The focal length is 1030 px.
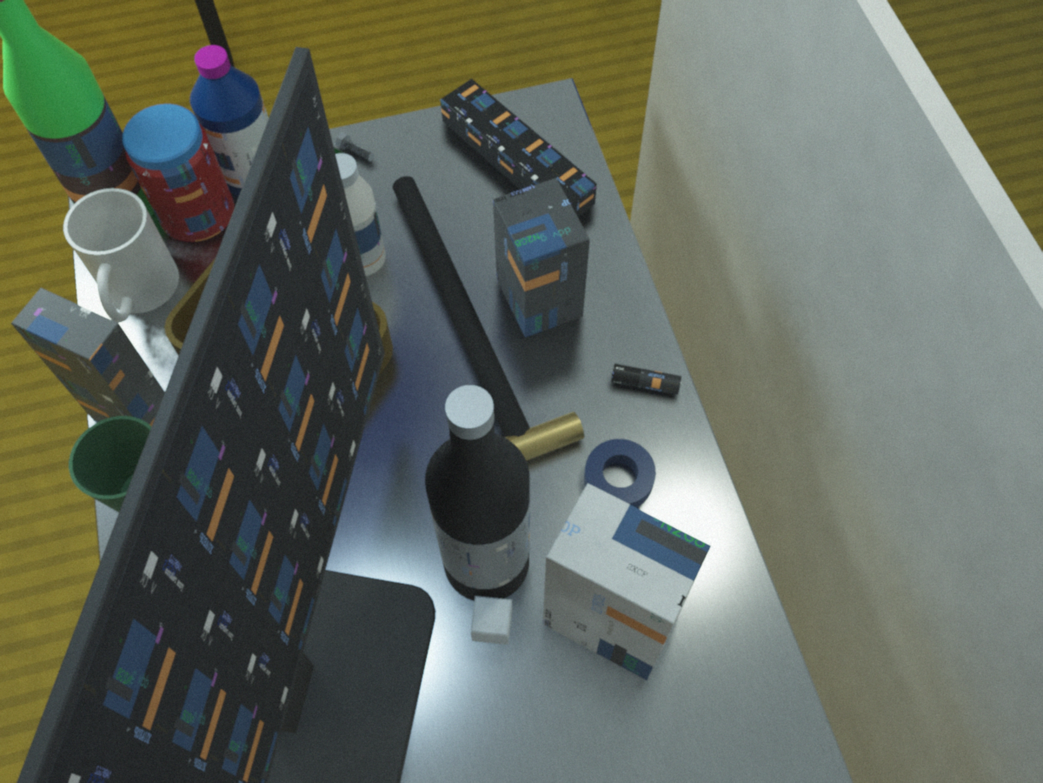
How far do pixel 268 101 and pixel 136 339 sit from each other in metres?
1.379

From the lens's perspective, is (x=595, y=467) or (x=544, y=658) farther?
(x=595, y=467)

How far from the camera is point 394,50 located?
2.323 m

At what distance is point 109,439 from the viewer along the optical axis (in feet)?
2.948

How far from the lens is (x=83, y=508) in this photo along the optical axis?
181.5 cm

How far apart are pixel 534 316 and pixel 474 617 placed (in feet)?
0.968

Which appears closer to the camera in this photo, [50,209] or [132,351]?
[132,351]

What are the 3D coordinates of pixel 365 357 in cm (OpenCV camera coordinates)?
(-12.6, -2.8, 83.0)

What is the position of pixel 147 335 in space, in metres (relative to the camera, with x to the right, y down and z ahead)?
(-0.370, -0.055, 1.019)

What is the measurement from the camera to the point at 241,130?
1.012m

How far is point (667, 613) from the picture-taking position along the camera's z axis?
704mm

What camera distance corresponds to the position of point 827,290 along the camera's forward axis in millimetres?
892

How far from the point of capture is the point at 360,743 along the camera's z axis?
829mm

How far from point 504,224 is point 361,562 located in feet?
1.071

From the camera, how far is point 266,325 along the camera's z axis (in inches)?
23.11

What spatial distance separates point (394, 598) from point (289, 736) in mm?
137

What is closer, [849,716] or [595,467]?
[595,467]
